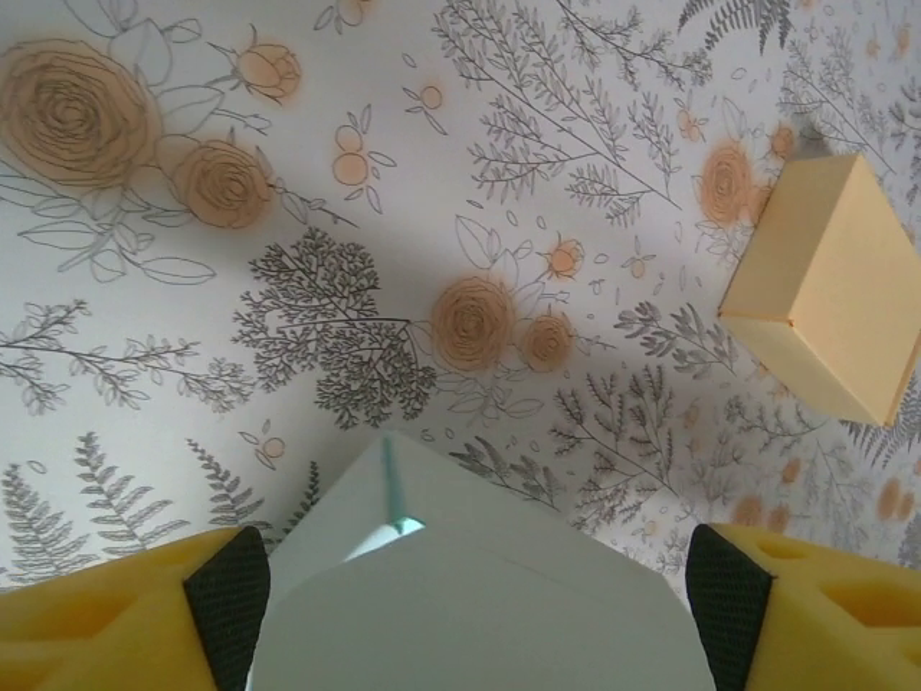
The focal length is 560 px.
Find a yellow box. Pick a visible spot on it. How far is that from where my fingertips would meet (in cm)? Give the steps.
Where the fingertips would meet: pixel (476, 551), depth: about 9.4 cm
Yellow box: pixel (828, 288), depth: about 29.6 cm
Ahead = object depth - fingertip depth = 29.6 - 9.4 = 20.2 cm
Right of the fingertips: about 19.1 cm
Down from the fingertips: about -6.5 cm
Distance = sqrt(ahead^2 + right^2 + down^2) = sqrt(20.2^2 + 19.1^2 + (-6.5)^2) = 28.5 cm
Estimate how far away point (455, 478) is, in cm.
22.7
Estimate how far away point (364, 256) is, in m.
0.205
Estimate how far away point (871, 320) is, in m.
0.325
